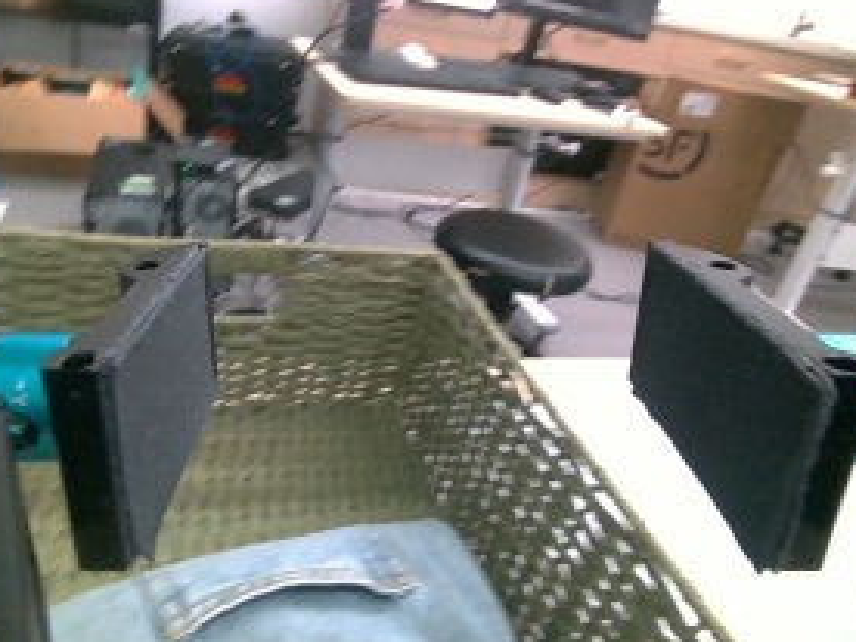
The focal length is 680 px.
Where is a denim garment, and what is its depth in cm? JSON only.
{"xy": [364, 587], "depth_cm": 30.7}
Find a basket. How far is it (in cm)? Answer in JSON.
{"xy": [383, 423], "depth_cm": 43.4}
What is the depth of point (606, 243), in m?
2.685
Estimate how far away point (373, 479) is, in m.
0.392
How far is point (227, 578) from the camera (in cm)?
30.5
